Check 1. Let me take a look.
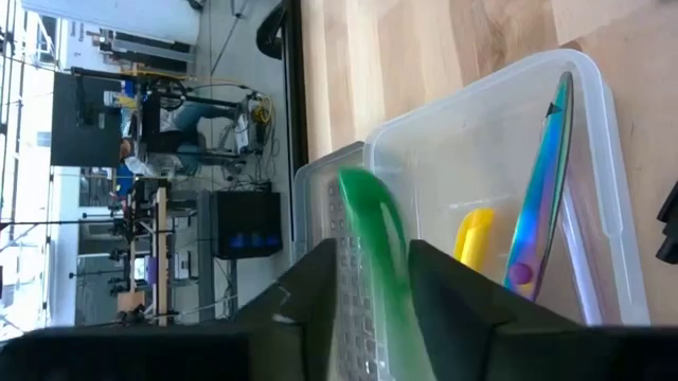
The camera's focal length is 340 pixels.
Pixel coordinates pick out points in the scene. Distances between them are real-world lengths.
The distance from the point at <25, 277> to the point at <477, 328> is 15 feet.
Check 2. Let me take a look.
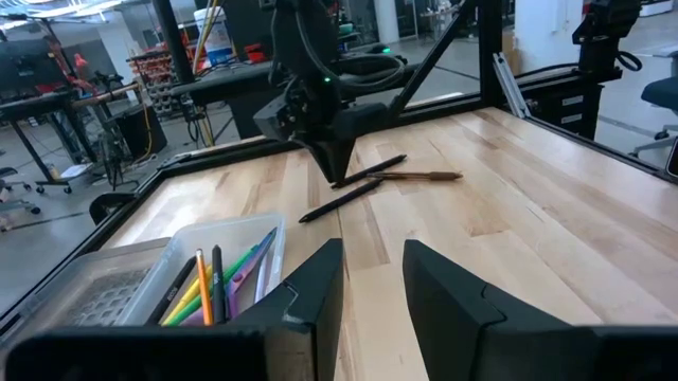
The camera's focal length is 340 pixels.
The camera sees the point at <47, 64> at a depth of 11 feet.
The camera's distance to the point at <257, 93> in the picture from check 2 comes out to 3 feet.
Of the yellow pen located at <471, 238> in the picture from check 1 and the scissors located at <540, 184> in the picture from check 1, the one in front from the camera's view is the scissors.
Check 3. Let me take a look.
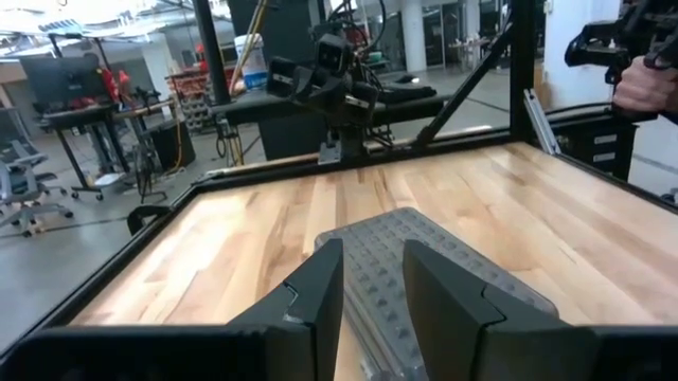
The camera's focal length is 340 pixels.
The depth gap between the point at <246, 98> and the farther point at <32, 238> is 6 feet.
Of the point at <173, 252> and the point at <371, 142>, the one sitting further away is the point at <371, 142>.
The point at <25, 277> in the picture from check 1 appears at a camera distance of 11 feet.
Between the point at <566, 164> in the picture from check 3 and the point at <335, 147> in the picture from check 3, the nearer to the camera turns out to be the point at <566, 164> in the picture from check 3.
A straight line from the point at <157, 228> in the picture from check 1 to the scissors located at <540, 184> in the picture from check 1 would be 9 feet long.
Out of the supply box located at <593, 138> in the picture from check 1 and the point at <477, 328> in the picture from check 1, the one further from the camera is the supply box located at <593, 138> in the picture from check 1.
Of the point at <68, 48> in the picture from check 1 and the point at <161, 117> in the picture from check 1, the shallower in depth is the point at <161, 117> in the picture from check 1.
